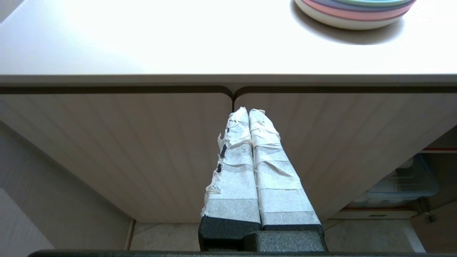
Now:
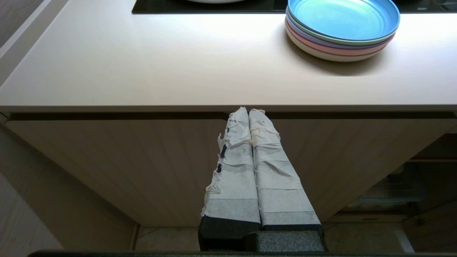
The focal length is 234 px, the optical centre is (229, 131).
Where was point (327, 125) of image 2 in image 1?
[340, 101]
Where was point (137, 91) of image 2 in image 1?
[125, 60]
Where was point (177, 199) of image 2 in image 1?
[175, 192]
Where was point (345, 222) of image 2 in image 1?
[351, 219]
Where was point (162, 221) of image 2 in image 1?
[159, 217]
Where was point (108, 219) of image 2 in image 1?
[102, 214]
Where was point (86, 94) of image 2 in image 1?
[67, 63]
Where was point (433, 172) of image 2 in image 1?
[446, 165]
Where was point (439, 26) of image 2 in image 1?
out of view
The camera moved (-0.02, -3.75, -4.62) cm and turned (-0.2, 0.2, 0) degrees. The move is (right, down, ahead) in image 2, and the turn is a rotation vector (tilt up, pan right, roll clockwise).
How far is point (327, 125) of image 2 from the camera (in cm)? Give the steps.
Same point in image 1: (340, 101)
Lens distortion: small
Without the rotation = (340, 101) rotated by (0.2, -0.2, 0) degrees = (339, 100)
Disparity in y = 100 - 125 = -25 px
Pixels from centre = 100 - 131 = -31 px
Depth = (focal length · move down - pixels from centre · move ahead) / disparity = (234 · (-3.75) - (-31) · (-4.62)) / (-25) = (-877.5 - 143.22) / (-25) = -1020.72 / (-25) = 40.8 cm
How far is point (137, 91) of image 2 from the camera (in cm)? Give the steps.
Same point in image 1: (125, 60)
Lens distortion: small
Without the rotation = (125, 60) rotated by (0.2, -0.2, 0) degrees = (124, 59)
Disparity in y = 59 - 91 = -32 px
Pixels from centre = 59 - 131 = -72 px
Depth = (focal length · move down - pixels from centre · move ahead) / disparity = (234 · (-3.75) - (-72) · (-4.62)) / (-32) = (-877.5 - 332.64) / (-32) = -1210.14 / (-32) = 37.8 cm
